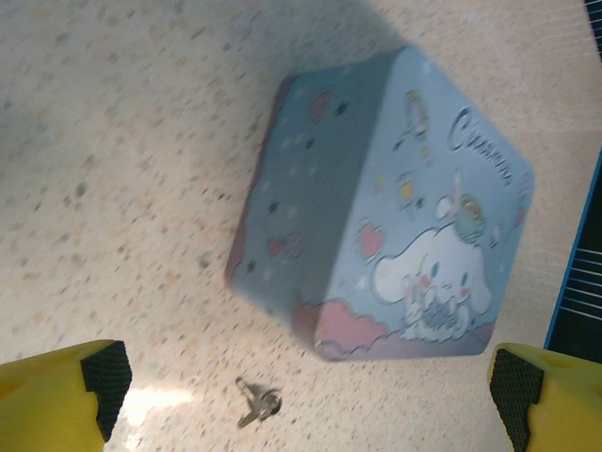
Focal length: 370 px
Along the tool's pointing axis, how far past the tip is the key at pixel (256, 403), in cm? Digits only.

7.9

Looking through the gripper camera, what's the vertical distance between the gripper's aim line and the key at pixel (256, 403), in cm?

down: 12.2

How far is the key at pixel (256, 403) laterally from where the fingertips are, in cm?

left: 3.0

